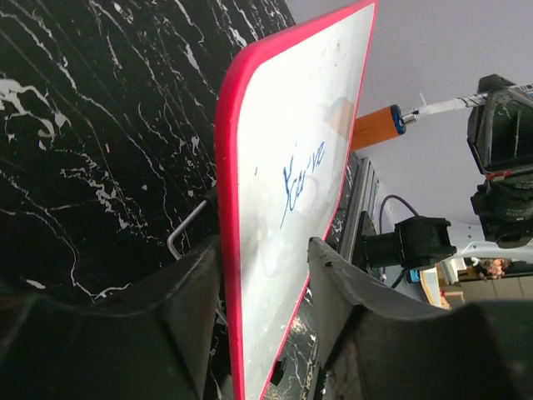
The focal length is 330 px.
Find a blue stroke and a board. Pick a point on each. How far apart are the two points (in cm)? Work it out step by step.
Blue stroke: at (295, 178), depth ≈ 19.3 cm
Board: at (291, 87), depth ≈ 14.3 cm
Difference in the image plane ≈ 3.7 cm
Depth difference = 19.3 - 14.3 = 5.0 cm
Total distance = √(difference in the image plane² + depth difference²) = √(3.7² + 5.0²) = 6.2 cm
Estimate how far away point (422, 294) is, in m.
0.972
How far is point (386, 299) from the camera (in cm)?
7.9
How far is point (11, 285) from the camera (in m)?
0.173
